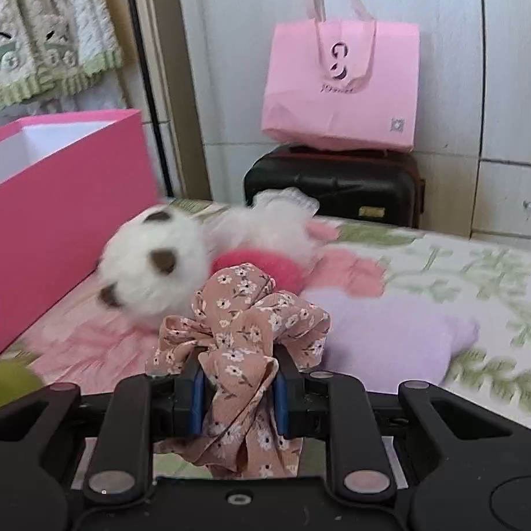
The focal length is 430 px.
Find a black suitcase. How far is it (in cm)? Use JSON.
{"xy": [362, 185], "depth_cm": 77.9}
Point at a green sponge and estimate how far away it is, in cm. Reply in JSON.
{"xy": [4, 381], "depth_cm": 15.3}
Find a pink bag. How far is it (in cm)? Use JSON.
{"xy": [342, 80], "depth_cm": 77.9}
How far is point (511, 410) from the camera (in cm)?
18.9
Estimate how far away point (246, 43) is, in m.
0.924
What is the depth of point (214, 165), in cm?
114.4
